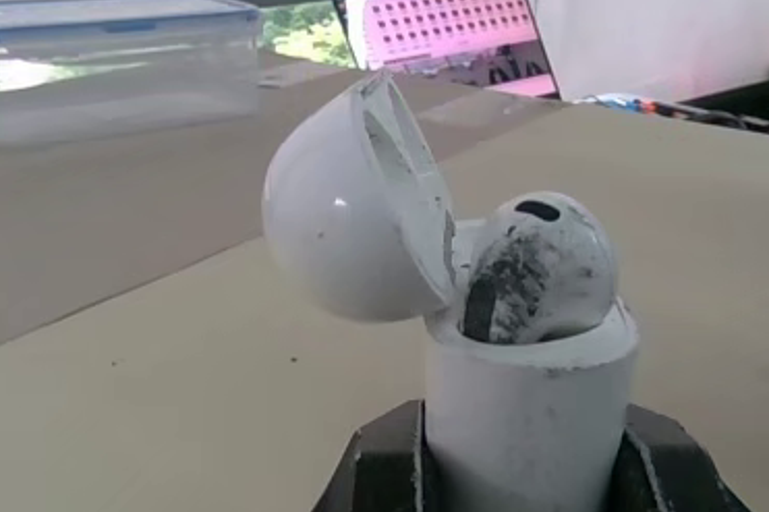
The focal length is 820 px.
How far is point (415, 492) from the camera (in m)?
0.07
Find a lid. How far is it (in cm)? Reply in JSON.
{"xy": [21, 27], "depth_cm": 46.8}
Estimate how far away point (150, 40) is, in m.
0.51
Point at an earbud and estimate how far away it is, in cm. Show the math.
Pixel: (542, 282)
Opposite edges: (538, 193), (538, 340)
Size in pixels = 340 - 193 = 147 px
Real size ≈ 1.4 cm
Distance = focal length × real size / size in pixels = 820 × 1.4 / 147 = 7.8 cm
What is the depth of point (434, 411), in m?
0.08
